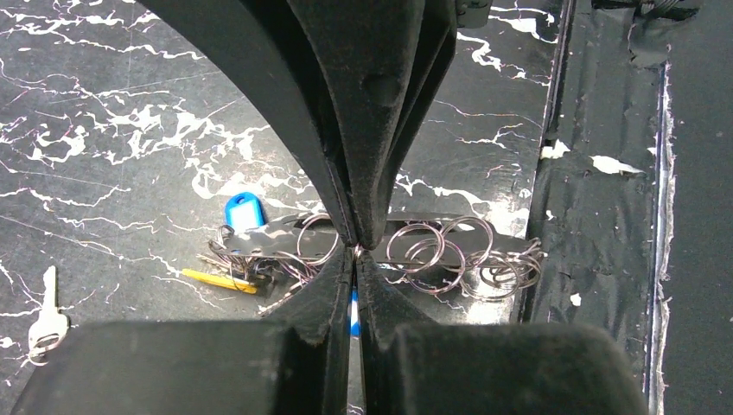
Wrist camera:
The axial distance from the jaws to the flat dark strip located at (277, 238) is 35mm.
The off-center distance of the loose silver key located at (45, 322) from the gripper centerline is 189mm to the left.
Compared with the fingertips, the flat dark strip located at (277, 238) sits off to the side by 42mm to the left.
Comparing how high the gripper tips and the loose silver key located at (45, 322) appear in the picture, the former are higher.
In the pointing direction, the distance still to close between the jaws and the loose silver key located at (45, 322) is 10mm.
